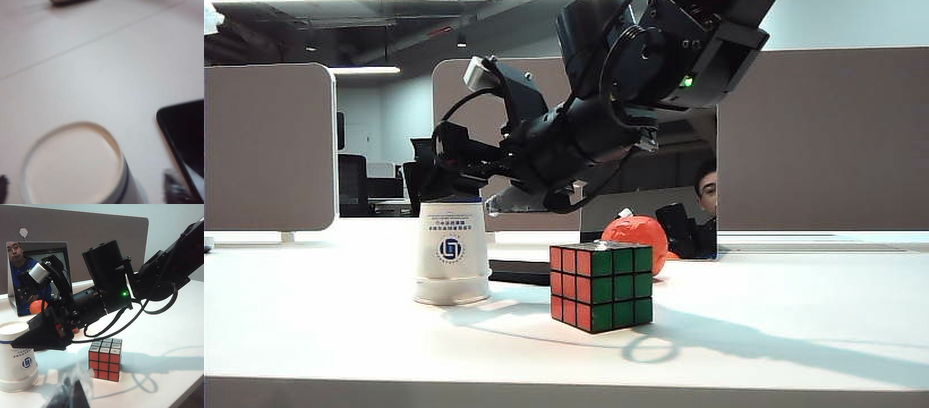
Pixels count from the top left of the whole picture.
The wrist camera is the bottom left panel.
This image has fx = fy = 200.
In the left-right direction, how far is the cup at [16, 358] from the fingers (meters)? Estimate: 0.113 meters left.
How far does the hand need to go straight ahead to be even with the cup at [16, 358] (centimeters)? Approx. 17.5 centimeters.
